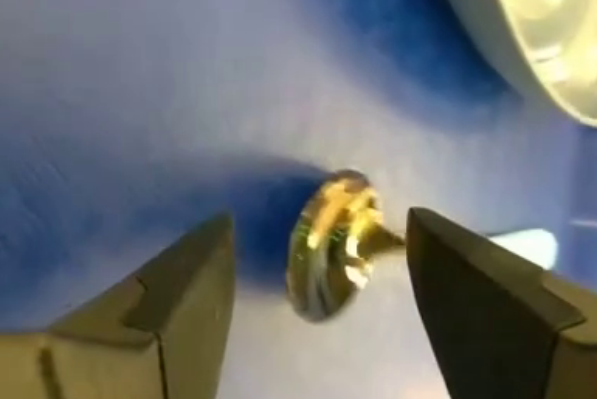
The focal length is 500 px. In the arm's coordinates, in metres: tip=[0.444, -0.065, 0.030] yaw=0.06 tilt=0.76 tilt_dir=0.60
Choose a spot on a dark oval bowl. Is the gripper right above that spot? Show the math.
Dark oval bowl: pixel (331, 250)
Where the gripper would land: (240, 218)
Gap right in the image ≈ 0.018 m
Gap up in the image ≈ -0.008 m
Image right, in the arm's axes = (cos(yaw), sin(yaw)) = (cos(0.06), sin(0.06)) = (0.998, 0.060)
Image up, in the arm's axes = (-sin(yaw), cos(yaw)) = (-0.060, 0.998)
Move = gap right × image right + gap up × image up = 0.018 × (0.998, 0.060) + (-0.008) × (-0.060, 0.998) = (0.018, -0.007) m
New position = tip + move = (0.444, -0.065) + (0.018, -0.007) = (0.462, -0.072) m
Distance to move = √(0.018² + (-0.007)²) = 0.019 m
Lined up (within 0.02 m)? 0.019 < 0.02, so yes
